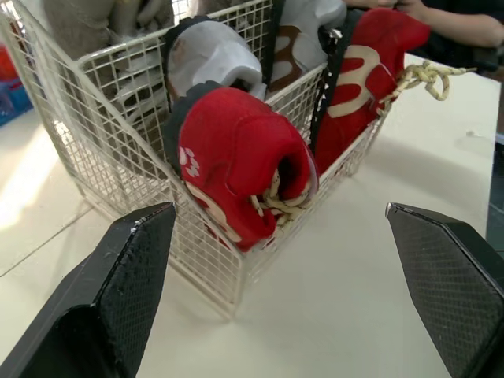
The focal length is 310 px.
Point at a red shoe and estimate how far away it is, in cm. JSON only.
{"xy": [228, 143], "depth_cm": 14.8}
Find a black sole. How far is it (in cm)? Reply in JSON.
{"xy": [170, 130], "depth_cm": 17.1}
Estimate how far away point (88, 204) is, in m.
0.335
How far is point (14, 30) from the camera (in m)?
0.194
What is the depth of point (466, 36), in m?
0.821
